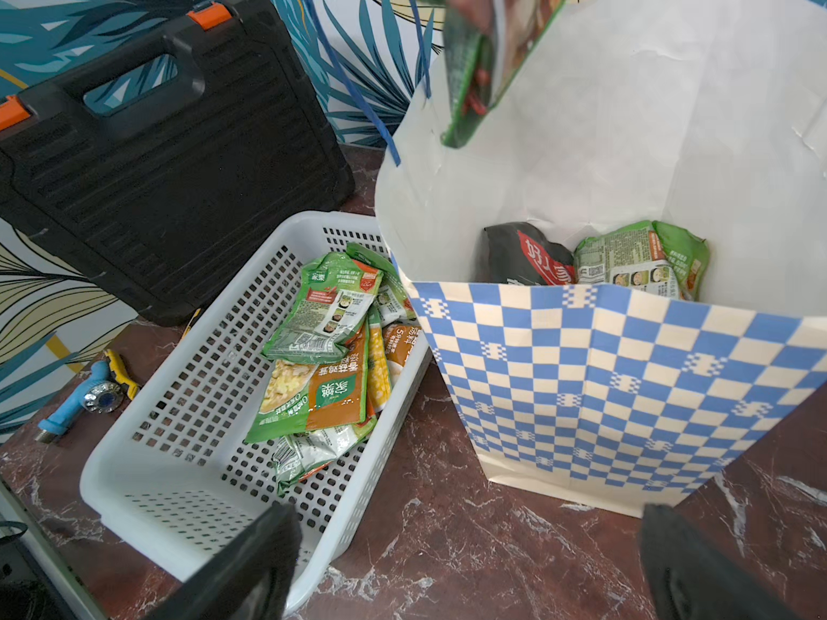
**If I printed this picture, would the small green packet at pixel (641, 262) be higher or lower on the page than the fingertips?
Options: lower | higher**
higher

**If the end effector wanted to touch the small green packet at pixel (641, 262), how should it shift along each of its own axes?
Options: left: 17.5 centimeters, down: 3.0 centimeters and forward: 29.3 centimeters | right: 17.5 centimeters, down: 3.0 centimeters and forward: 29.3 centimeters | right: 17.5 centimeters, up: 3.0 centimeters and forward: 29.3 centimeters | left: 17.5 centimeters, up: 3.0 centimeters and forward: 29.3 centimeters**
right: 17.5 centimeters, down: 3.0 centimeters and forward: 29.3 centimeters

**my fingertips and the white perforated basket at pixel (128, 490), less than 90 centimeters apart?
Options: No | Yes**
Yes

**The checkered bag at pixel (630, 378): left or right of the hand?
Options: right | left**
right

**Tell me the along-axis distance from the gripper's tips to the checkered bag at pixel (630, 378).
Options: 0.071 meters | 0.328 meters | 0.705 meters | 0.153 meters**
0.071 meters

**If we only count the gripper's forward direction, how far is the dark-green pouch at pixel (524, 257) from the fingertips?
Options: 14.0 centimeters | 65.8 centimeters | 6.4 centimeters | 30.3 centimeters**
30.3 centimeters

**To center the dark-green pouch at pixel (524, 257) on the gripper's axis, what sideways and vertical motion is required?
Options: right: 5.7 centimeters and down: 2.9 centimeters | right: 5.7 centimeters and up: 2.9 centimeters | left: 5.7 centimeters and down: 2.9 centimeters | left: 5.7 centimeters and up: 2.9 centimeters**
right: 5.7 centimeters and down: 2.9 centimeters

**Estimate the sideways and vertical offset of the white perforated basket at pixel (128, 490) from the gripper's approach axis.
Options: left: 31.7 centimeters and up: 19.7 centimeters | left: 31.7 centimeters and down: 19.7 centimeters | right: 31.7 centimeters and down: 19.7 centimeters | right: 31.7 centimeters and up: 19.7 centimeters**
left: 31.7 centimeters and down: 19.7 centimeters

